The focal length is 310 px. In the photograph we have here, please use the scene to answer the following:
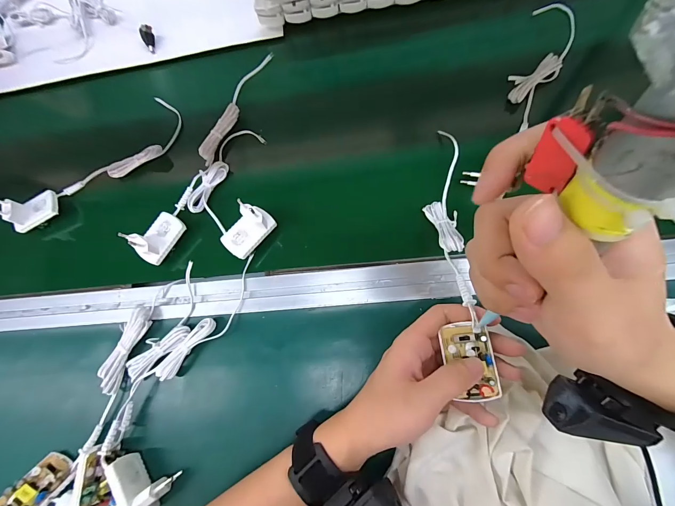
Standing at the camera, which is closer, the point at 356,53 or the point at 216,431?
the point at 216,431

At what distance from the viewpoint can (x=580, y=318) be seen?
11.8cm

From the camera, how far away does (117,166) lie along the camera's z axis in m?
0.424

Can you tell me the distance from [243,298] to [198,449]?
0.162 m

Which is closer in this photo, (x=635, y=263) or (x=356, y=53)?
(x=635, y=263)

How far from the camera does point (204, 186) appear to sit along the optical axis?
1.295 feet

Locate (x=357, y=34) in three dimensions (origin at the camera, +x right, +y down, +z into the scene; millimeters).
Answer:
(32, -347, 492)

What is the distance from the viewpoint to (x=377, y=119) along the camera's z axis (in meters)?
0.628

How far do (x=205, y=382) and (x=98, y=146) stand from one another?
0.978m

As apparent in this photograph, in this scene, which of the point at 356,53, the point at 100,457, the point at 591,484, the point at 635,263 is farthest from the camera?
the point at 356,53

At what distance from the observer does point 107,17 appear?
520 mm

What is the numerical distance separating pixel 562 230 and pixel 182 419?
38.2 centimetres

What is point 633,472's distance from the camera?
250 millimetres

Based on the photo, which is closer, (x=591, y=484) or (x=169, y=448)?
(x=591, y=484)

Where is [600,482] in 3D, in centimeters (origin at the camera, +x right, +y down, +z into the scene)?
(20.3, 17.8, 23.9)

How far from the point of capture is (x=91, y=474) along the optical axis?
0.980ft

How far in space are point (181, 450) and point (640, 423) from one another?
0.387 metres

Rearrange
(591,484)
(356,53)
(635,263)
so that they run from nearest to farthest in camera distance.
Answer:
(635,263)
(591,484)
(356,53)

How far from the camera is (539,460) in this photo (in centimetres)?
25.1

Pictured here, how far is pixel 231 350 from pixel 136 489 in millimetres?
148

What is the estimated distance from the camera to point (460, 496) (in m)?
0.249

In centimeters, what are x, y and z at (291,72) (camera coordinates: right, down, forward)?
(-7.8, -30.5, 52.3)

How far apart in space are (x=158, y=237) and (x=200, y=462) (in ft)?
0.829
